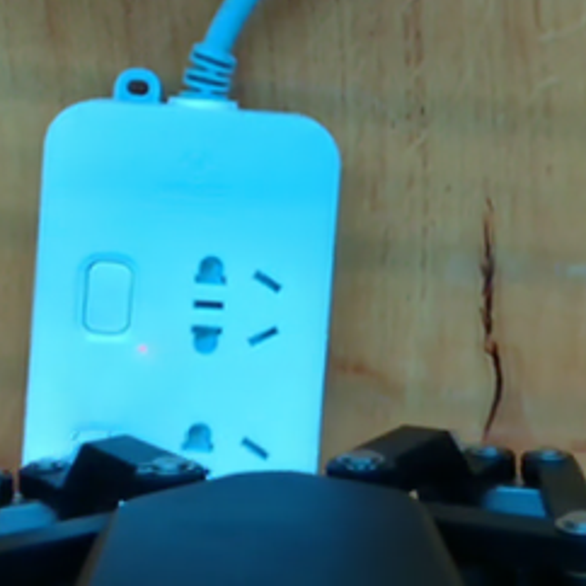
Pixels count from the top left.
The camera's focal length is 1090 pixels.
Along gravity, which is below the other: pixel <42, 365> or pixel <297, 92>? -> pixel <297, 92>
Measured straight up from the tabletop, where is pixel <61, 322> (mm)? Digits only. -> 29
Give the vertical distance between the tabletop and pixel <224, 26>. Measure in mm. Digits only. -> 17
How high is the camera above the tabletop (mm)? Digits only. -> 298
